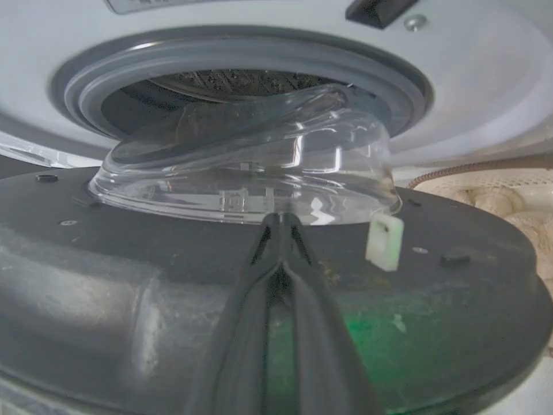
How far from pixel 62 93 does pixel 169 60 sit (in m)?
0.122

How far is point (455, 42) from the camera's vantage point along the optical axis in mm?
138

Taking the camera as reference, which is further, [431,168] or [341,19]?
[431,168]

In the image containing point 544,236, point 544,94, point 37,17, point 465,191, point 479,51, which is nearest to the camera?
point 37,17

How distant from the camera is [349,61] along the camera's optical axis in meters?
0.151

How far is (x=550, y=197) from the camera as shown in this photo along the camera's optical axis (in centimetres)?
40.9

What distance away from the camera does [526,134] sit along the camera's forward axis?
24.1cm

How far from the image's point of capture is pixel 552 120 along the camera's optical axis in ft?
0.691

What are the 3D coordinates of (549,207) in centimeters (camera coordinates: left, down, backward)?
(-39.8, 0.0, -40.1)

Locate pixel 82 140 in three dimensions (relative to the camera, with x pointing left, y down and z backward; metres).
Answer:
(0.233, -0.081, -0.333)

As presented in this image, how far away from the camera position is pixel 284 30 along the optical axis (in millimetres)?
133

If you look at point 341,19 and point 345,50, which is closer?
point 341,19

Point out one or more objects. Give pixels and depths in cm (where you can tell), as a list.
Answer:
- blue-grey gasket [242, 58]: 14.3 cm
- glass bowl [253, 161]

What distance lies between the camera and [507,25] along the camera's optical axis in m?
0.120

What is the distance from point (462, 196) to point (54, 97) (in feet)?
1.848

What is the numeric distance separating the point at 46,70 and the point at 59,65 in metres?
0.015

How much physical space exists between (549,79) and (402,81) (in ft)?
0.290

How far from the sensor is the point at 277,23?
12.7cm
